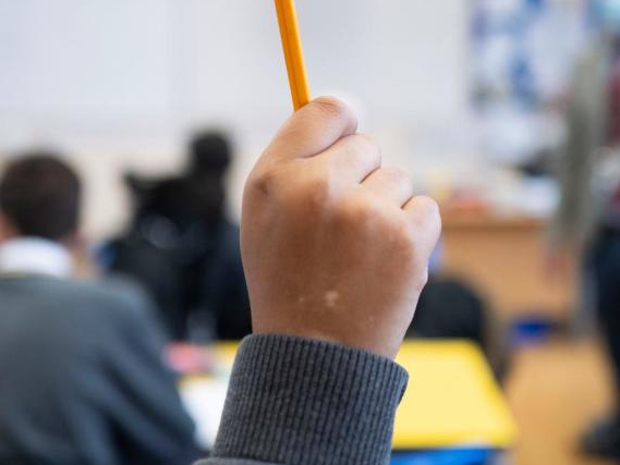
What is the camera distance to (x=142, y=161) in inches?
281

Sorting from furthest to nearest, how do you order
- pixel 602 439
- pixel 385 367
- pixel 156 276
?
pixel 602 439 → pixel 156 276 → pixel 385 367

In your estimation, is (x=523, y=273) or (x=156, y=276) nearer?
(x=156, y=276)

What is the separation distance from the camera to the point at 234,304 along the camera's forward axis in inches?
115

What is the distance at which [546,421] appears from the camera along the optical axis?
4003 mm

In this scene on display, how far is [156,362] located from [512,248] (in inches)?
125

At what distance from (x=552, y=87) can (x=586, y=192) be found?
4106 mm

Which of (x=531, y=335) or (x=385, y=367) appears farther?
(x=531, y=335)

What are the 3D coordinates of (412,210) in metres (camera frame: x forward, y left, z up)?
(0.51, -0.05, 0.01)

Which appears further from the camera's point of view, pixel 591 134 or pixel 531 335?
pixel 531 335

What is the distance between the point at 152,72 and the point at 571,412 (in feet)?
13.0

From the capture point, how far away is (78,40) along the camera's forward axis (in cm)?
699

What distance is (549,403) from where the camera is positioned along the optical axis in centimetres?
423

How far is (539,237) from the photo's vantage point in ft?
15.7

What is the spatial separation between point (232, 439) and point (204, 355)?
187 centimetres

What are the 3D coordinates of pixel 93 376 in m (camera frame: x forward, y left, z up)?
(1.73, 0.35, -0.23)

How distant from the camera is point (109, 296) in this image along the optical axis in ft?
5.84

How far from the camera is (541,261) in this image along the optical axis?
15.8ft

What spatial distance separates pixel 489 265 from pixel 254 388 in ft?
14.4

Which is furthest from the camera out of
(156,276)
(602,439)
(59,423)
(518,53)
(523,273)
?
(518,53)

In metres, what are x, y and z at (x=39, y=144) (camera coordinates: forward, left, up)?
(7.08, 1.78, 0.58)

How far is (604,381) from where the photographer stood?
4.52 meters

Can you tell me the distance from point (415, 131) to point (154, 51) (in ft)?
5.88
